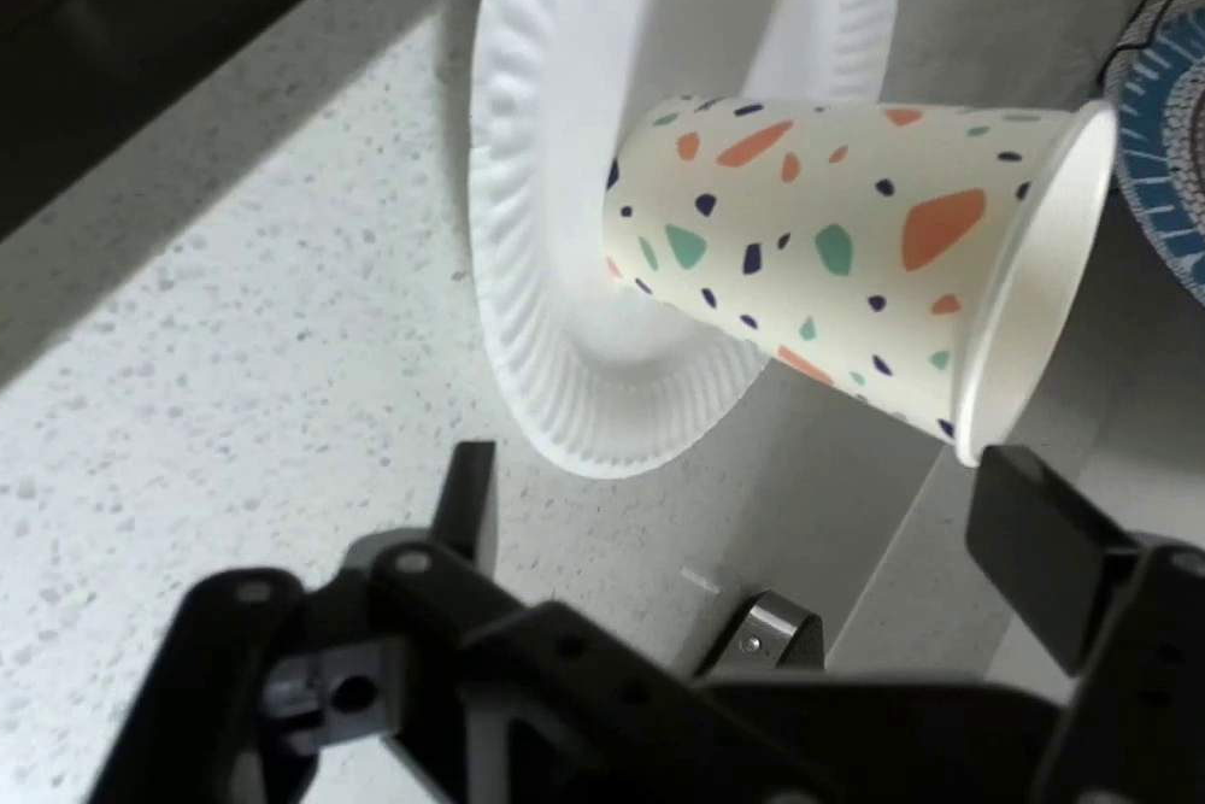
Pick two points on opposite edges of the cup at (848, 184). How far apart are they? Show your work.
True size: about 12.1 cm
Edges: (682, 96), (1072, 303)
Apparent size = sqrt((1072 - 682)^2 + (303 - 96)^2) = 442 px
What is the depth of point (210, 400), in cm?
17.0
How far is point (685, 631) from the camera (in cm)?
43.1
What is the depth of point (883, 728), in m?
0.09
